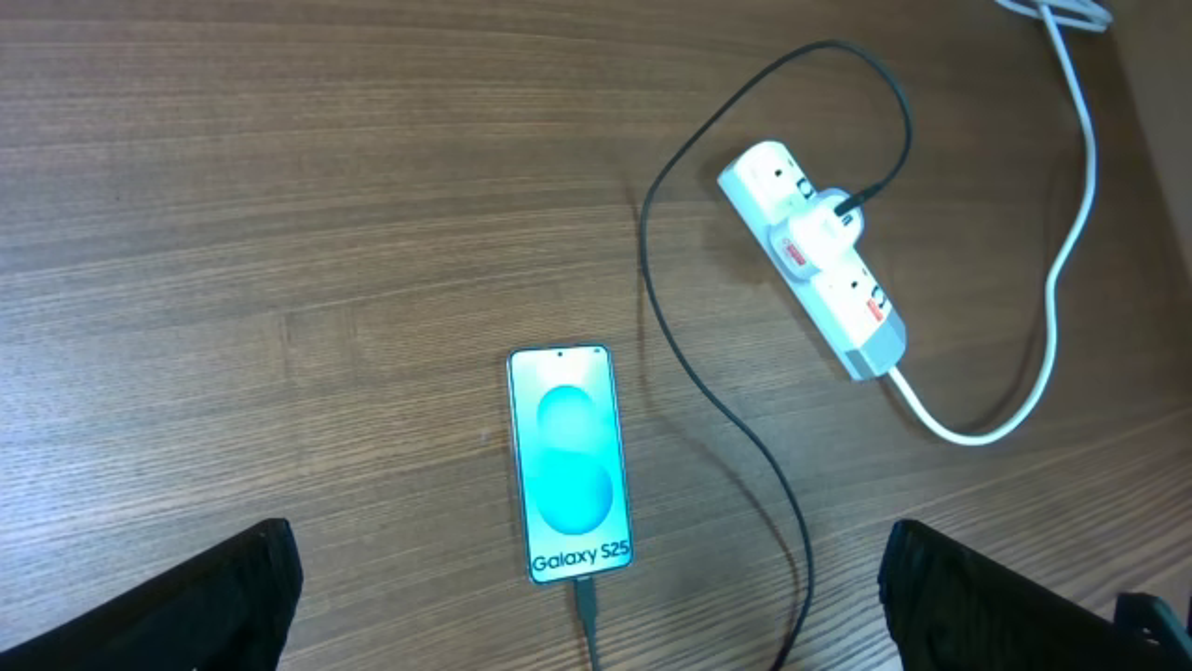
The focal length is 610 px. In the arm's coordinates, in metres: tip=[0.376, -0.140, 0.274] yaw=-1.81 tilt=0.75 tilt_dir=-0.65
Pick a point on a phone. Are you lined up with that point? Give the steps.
Phone: pixel (568, 457)
Where the gripper would land if lowered straight down: (423, 490)
Offset right in the image ~ 0.088 m
Offset up in the image ~ 0.020 m
Image right, in the arm's axes = (cos(yaw), sin(yaw)) = (cos(-1.81), sin(-1.81)) = (-0.237, -0.972)
Image up, in the arm's axes = (-sin(yaw), cos(yaw)) = (0.972, -0.237)
Move = offset right * image right + offset up * image up = 0.088 * (-0.237, -0.972) + 0.020 * (0.972, -0.237) = (-0.001, -0.090) m
Target = tip + move = (0.376, -0.140) + (-0.001, -0.090) = (0.375, -0.230) m
Length of the move = sqrt((-0.001)**2 + (-0.090)**2) = 0.090 m
Lined up (within 0.02 m)? 0.090 >= 0.02, so no
